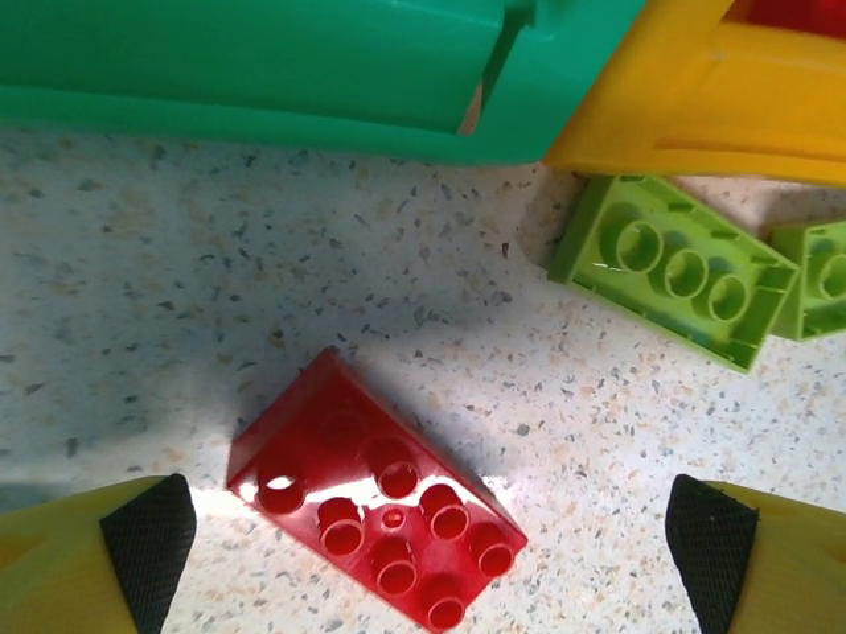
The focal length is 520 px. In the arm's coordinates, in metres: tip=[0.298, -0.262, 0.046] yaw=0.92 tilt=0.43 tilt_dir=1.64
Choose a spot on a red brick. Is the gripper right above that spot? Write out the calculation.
Red brick: at (377, 509)
Going straight down, the gripper lands at: (409, 471)
Gap right in the image ≈ -0.006 m
Gap up in the image ≈ -0.010 m
Image right, in the arm's axes = (cos(yaw), sin(yaw)) = (cos(0.92), sin(0.92)) = (0.606, 0.796)
Image up, in the arm's axes = (-sin(yaw), cos(yaw)) = (-0.796, 0.606)
Move = gap right × image right + gap up × image up = -0.006 × (0.606, 0.796) + (-0.010) × (-0.796, 0.606) = (0.004, -0.011) m
New position = tip + move = (0.298, -0.262) + (0.004, -0.011) = (0.302, -0.273) m
Length of the move = √(0.004² + (-0.011)²) = 0.012 m
Lined up (within 0.02 m)? 0.012 < 0.02, so yes
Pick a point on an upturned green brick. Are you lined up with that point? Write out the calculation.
Upturned green brick: at (674, 271)
Going straight down, the gripper lands at: (409, 471)
Gap right in the image ≈ 0.074 m
Gap up in the image ≈ 0.037 m
Image right, in the arm's axes = (cos(yaw), sin(yaw)) = (cos(0.92), sin(0.92)) = (0.606, 0.796)
Image up, in the arm's axes = (-sin(yaw), cos(yaw)) = (-0.796, 0.606)
Move = gap right × image right + gap up × image up = 0.074 × (0.606, 0.796) + 0.037 × (-0.796, 0.606) = (0.015, 0.081) m
New position = tip + move = (0.298, -0.262) + (0.015, 0.081) = (0.313, -0.181) m
Length of the move = √(0.015² + 0.081²) = 0.082 m
Lined up (within 0.02 m)? 0.082 ≥ 0.02, so no
